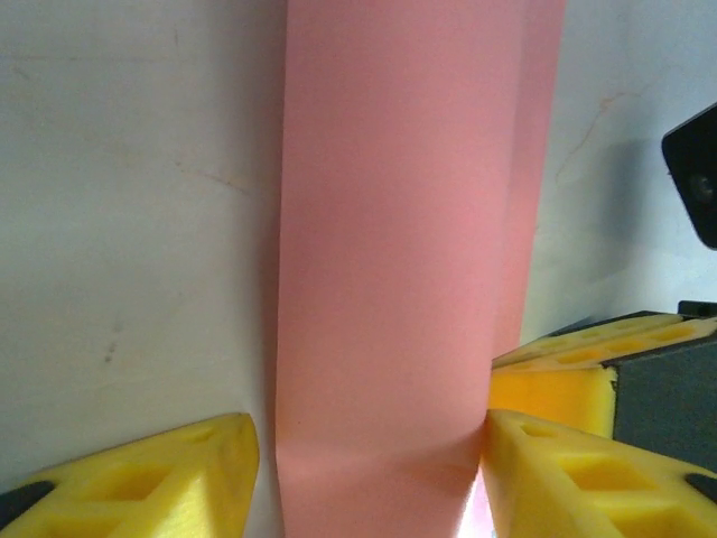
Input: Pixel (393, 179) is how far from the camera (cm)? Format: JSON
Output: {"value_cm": 7.0}
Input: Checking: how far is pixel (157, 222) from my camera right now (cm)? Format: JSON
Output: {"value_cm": 7.1}
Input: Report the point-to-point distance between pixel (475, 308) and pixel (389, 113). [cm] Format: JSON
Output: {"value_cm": 3.7}
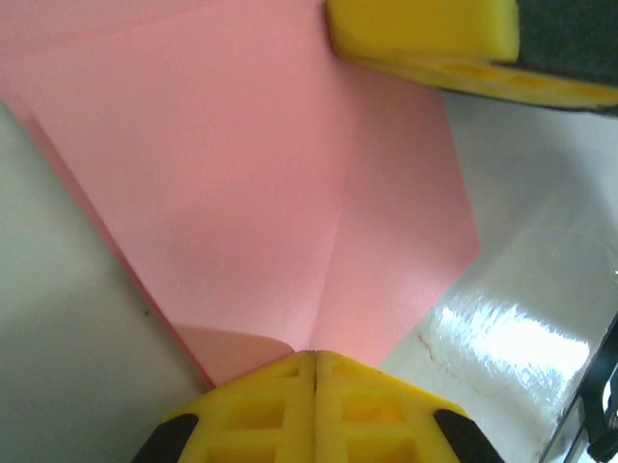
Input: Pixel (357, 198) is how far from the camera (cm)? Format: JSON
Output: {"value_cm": 10.0}
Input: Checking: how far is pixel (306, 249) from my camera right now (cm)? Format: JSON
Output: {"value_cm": 9.2}
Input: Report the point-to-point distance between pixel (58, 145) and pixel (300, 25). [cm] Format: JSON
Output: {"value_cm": 5.5}
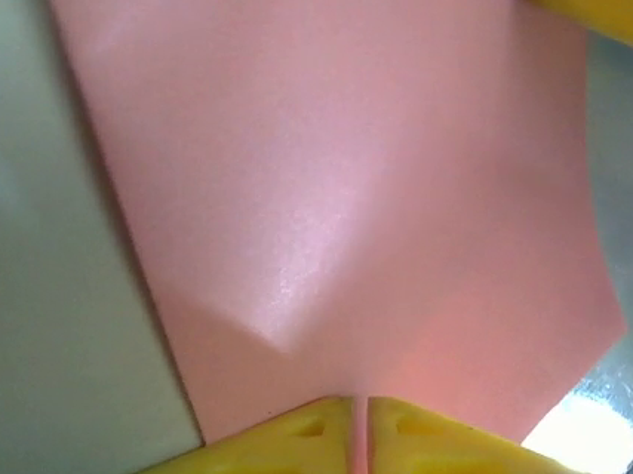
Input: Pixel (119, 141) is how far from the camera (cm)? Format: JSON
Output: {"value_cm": 5.8}
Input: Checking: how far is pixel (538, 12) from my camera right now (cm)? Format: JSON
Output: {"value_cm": 10.0}
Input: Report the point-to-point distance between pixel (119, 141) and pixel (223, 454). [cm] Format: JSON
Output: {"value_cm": 4.1}
